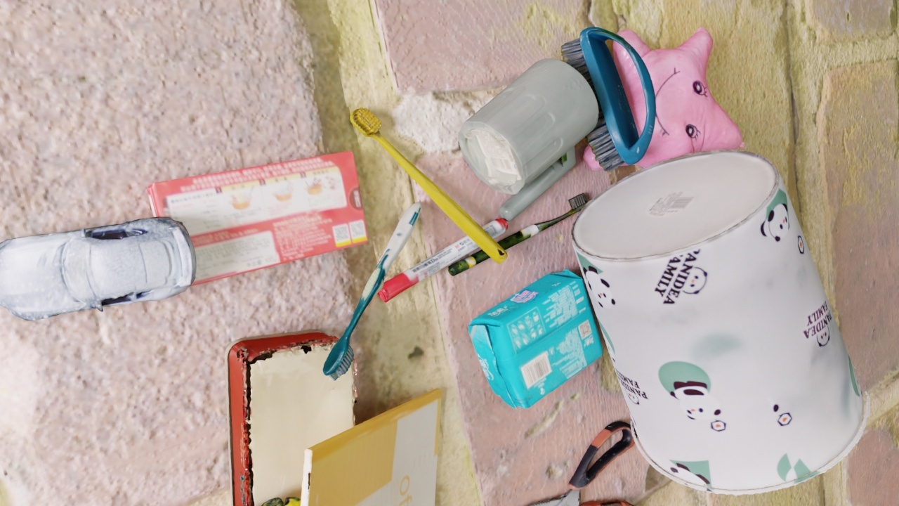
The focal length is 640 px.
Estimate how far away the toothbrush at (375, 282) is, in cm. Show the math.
Edges: (419, 202), (331, 379)
Real size across the line of sight ≈ 15.6 cm
Apparent size = √((419 - 331)² + (379 - 202)²) = 198 px
Distance = focal length · real size / apparent size = 640 · 15.6 / 198 = 50.4 cm
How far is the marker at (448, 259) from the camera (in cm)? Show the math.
Edges: (377, 295), (507, 222)
Real size across the line of sight ≈ 13.5 cm
Apparent size = √((507 - 377)² + (295 - 222)²) = 149 px
Distance = focal length · real size / apparent size = 640 · 13.5 / 149 = 58.0 cm
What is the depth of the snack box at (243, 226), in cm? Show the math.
Edges: (152, 212), (358, 176)
Real size across the line of sight ≈ 15.8 cm
Apparent size = √((358 - 152)² + (212 - 176)²) = 209 px
Distance = focal length · real size / apparent size = 640 · 15.8 / 209 = 48.4 cm
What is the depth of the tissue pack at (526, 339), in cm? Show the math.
Edges: (483, 372), (590, 306)
Real size across the line of sight ≈ 12.3 cm
Apparent size = √((590 - 483)² + (372 - 306)²) = 126 px
Distance = focal length · real size / apparent size = 640 · 12.3 / 126 = 62.5 cm
